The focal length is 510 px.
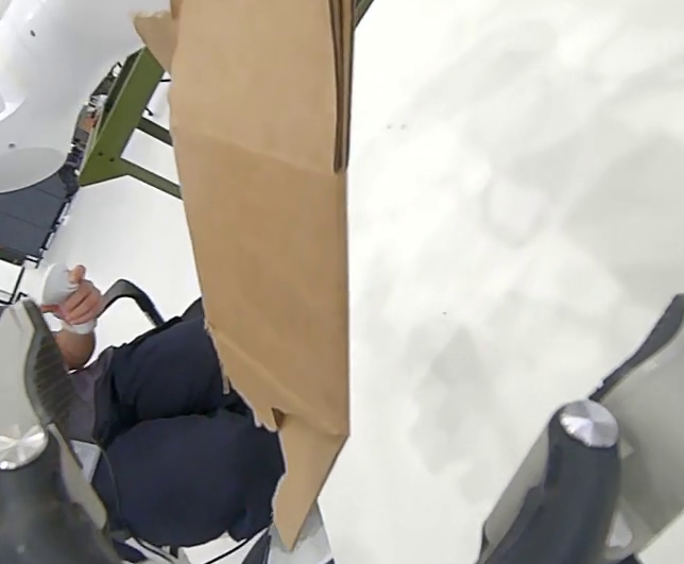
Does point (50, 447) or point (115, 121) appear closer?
point (50, 447)

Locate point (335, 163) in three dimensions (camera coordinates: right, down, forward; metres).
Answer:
(-0.002, -0.026, 0.112)

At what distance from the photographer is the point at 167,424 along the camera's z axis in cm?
84.2

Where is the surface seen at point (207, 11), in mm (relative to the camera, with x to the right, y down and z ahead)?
(-36, -72, 130)

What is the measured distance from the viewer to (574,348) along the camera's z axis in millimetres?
283

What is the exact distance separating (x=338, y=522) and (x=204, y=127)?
0.335 m

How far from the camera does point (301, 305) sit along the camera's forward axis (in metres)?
0.144

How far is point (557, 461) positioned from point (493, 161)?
13.17 inches

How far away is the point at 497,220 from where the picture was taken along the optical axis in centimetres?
35.7

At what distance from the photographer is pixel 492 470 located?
30.0 centimetres

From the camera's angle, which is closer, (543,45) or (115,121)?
(543,45)

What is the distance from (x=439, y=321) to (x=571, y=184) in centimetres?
12.9

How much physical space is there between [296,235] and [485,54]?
366 mm

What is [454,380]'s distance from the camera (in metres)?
0.345

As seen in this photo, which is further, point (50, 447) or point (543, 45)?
point (543, 45)

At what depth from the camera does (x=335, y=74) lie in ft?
0.339

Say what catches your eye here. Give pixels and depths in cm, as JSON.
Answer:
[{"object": "carton", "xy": [263, 156], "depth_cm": 12.9}]

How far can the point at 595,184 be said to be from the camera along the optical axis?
0.304 metres
